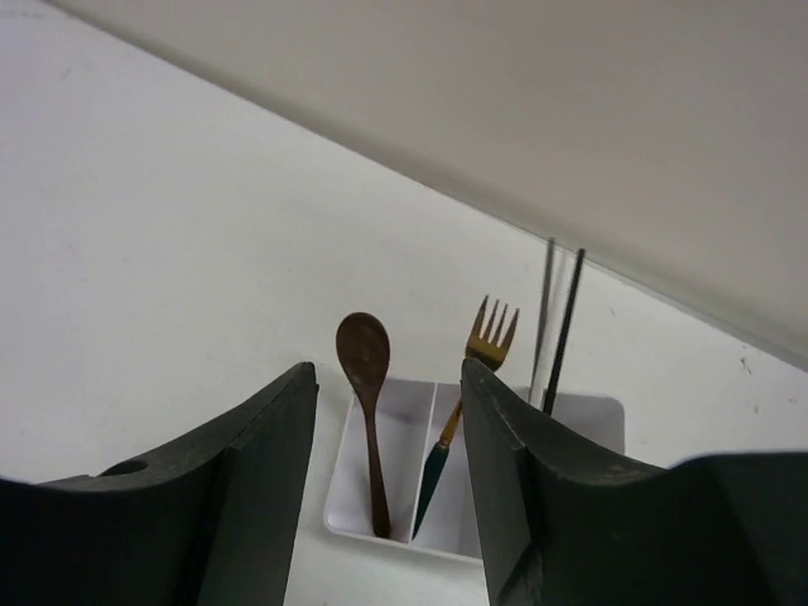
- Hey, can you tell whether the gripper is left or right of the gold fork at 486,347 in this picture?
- left
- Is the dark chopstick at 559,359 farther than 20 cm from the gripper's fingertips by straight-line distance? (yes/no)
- yes
